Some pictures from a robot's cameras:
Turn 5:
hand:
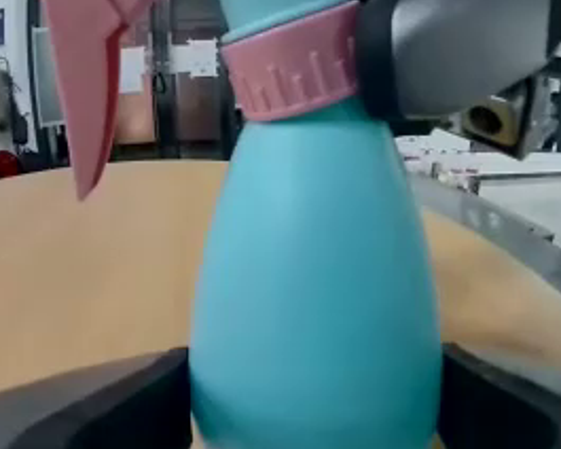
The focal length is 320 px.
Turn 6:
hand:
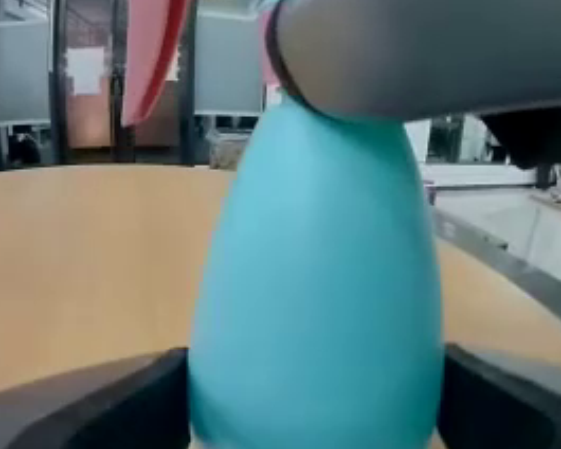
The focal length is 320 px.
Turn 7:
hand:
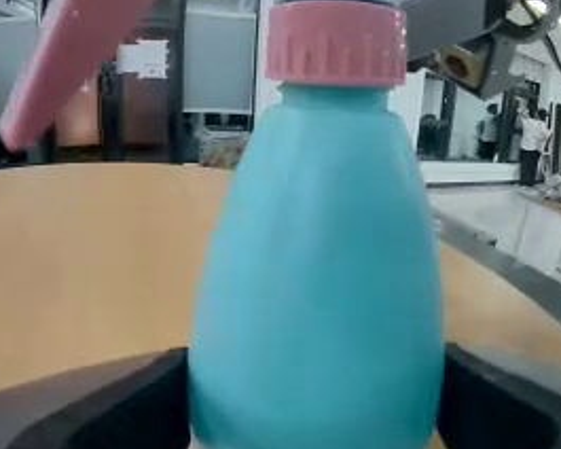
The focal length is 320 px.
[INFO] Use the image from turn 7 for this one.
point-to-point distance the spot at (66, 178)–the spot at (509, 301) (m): 0.67
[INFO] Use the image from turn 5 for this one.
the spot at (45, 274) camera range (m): 0.22
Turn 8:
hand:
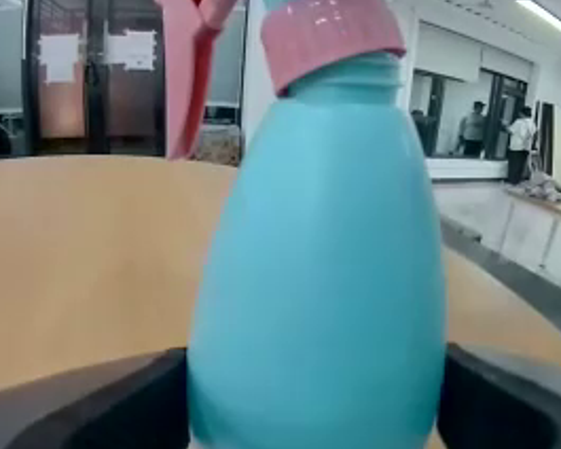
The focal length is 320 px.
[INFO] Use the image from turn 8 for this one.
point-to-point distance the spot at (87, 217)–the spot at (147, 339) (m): 0.22
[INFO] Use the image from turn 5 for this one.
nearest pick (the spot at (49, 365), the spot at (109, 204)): spot at (49, 365)
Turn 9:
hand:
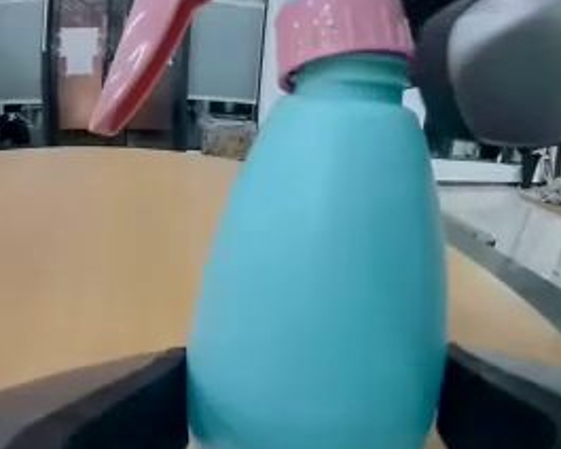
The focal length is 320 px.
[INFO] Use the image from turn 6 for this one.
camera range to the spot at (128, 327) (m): 0.20
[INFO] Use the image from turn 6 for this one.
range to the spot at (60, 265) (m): 0.27
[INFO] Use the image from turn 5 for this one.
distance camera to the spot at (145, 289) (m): 0.21
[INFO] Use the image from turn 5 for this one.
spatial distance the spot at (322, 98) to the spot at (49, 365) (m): 0.18
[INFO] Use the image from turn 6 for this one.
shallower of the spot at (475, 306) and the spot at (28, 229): spot at (475, 306)
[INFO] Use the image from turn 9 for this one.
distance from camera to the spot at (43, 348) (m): 0.16
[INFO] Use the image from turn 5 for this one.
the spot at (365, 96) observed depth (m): 0.06
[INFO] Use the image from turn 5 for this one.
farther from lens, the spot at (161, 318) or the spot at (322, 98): spot at (161, 318)
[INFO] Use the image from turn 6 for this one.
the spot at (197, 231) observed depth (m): 0.36
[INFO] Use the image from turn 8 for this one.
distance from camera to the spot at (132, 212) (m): 0.36
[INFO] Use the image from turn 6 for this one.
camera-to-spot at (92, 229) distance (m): 0.35
